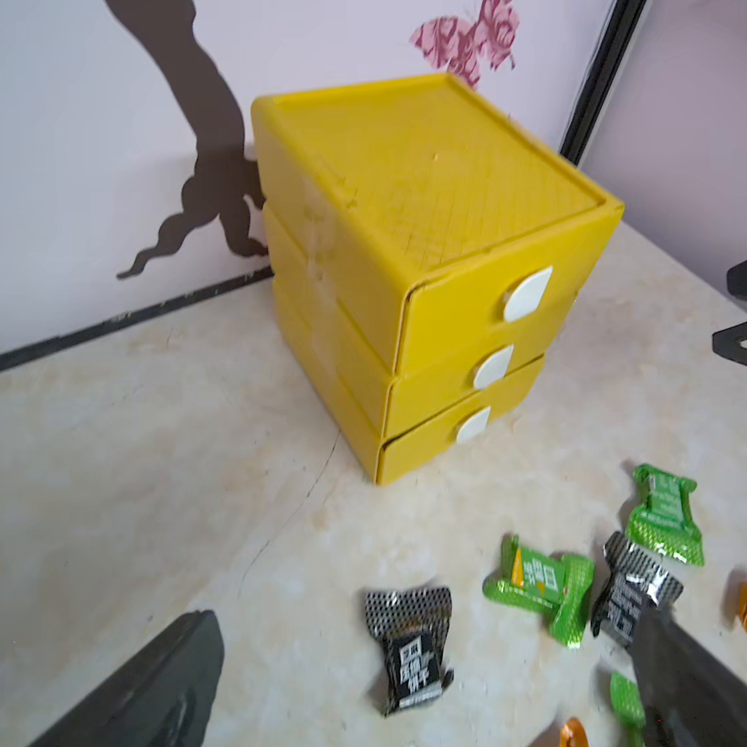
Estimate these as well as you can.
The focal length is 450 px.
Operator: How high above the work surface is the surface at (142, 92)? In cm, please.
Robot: approximately 17.0cm
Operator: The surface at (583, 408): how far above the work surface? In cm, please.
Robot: approximately 0.0cm
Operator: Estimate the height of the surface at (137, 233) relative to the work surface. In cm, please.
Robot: approximately 5.6cm
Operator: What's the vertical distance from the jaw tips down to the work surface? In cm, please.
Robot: approximately 26.7cm
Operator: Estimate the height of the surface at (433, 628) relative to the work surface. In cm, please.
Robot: approximately 1.7cm
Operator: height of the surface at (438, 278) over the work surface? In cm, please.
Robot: approximately 22.0cm
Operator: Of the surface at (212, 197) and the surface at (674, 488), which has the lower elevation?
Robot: the surface at (674, 488)
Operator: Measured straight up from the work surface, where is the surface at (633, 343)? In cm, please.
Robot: approximately 0.0cm
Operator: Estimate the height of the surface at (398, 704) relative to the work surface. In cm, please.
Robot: approximately 1.9cm
